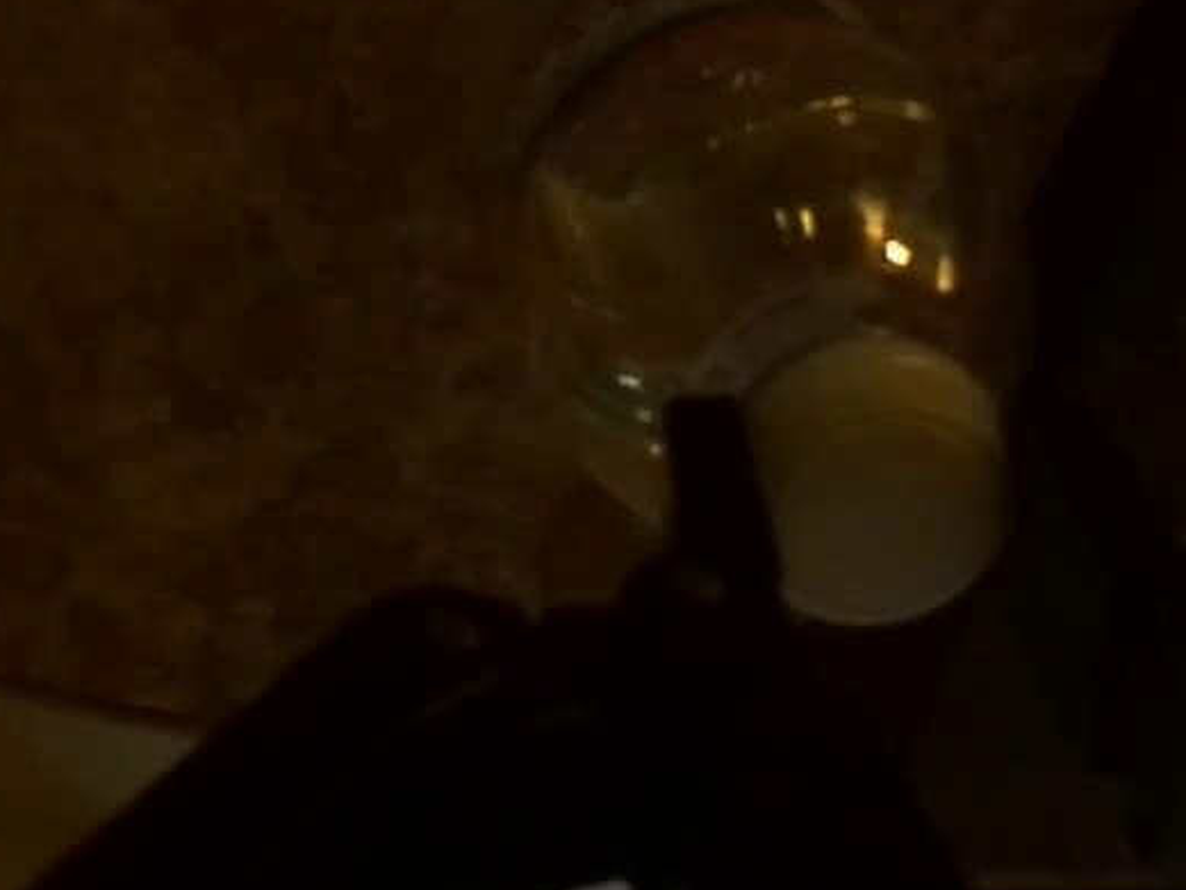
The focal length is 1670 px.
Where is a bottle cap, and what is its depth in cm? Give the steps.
Location: (879, 454)
Edges: (853, 337), (916, 616)
Size in pixels = √((916 - 853)² + (616 - 337)²) = 286 px
Actual size ≈ 2.9 cm
Distance from the camera = focal length · actual size / size in pixels = 1670 · 2.9 / 286 = 16.9 cm
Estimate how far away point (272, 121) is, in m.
0.350
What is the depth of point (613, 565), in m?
0.414
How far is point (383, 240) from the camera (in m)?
0.366
